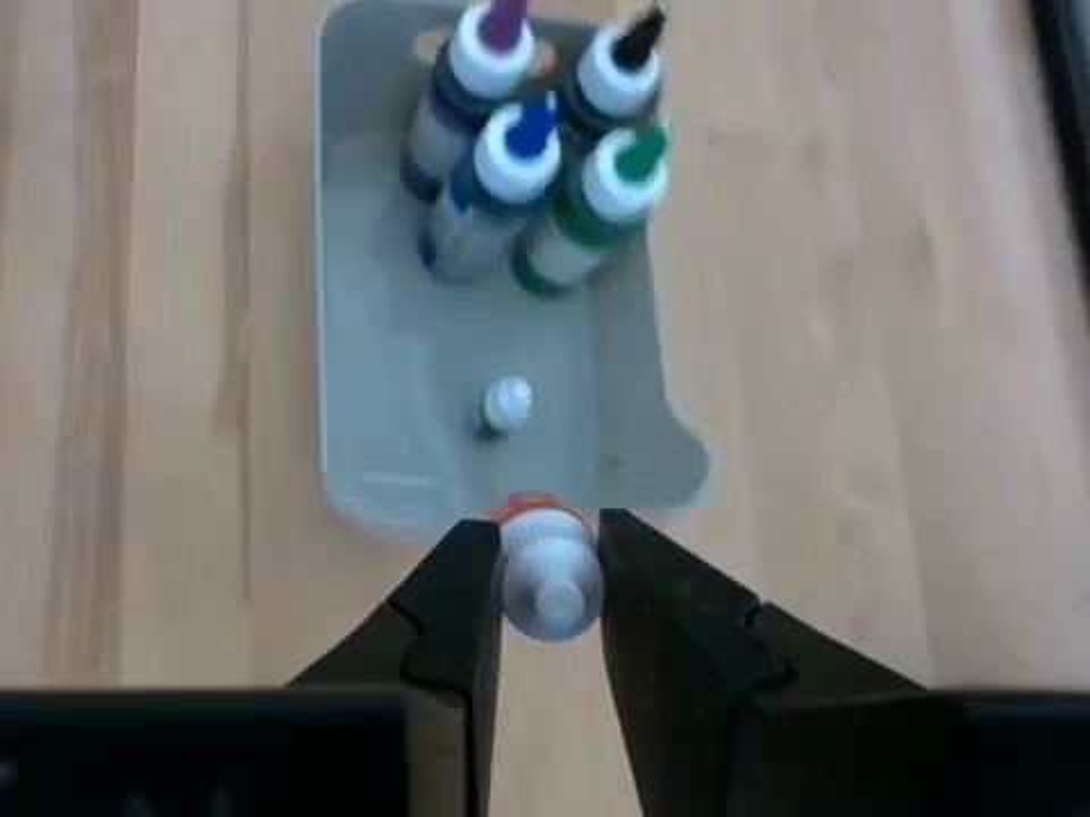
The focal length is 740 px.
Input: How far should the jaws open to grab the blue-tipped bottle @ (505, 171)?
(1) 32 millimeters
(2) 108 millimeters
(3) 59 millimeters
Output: 1
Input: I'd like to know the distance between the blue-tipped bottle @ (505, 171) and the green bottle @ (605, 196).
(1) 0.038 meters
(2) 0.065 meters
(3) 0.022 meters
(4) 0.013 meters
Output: 1
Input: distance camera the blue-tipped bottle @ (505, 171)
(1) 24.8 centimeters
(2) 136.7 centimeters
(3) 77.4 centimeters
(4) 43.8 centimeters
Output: 1
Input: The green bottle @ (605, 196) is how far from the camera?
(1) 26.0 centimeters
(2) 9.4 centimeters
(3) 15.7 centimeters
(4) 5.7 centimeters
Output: 1
